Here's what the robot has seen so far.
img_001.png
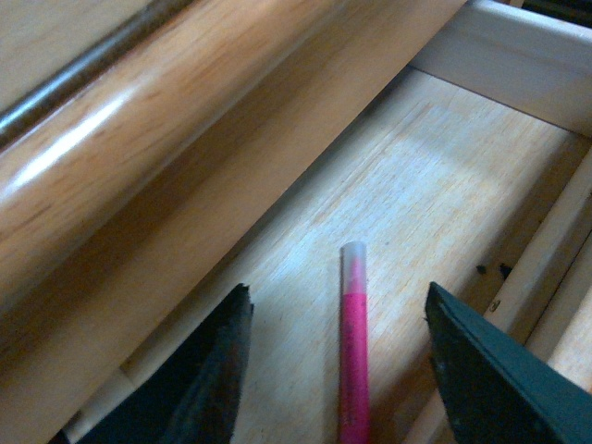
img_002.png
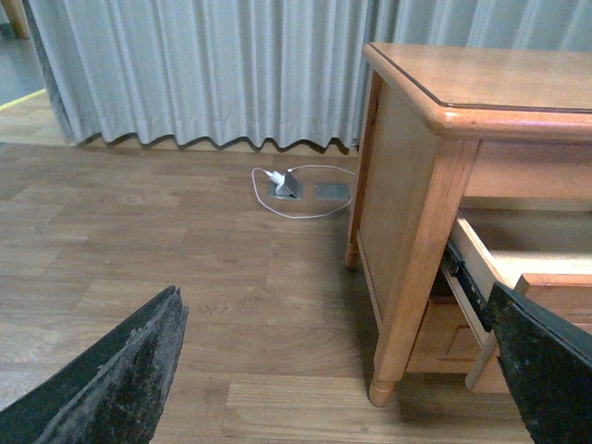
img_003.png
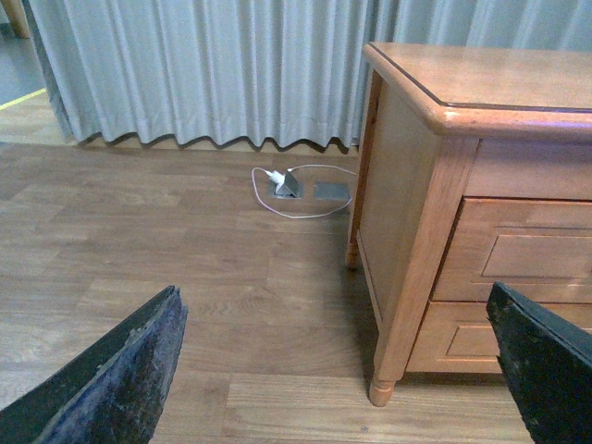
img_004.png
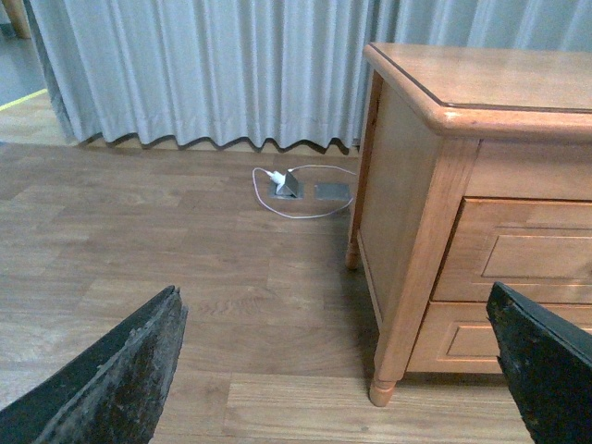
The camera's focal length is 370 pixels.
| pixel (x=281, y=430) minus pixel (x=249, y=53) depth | -73.0 cm. |
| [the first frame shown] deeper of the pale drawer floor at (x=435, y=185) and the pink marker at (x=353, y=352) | The pale drawer floor. |
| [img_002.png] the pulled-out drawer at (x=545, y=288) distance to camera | 27.5 cm. |
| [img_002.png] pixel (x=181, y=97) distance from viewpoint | 140.9 cm. |
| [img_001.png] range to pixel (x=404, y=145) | 29.6 cm. |
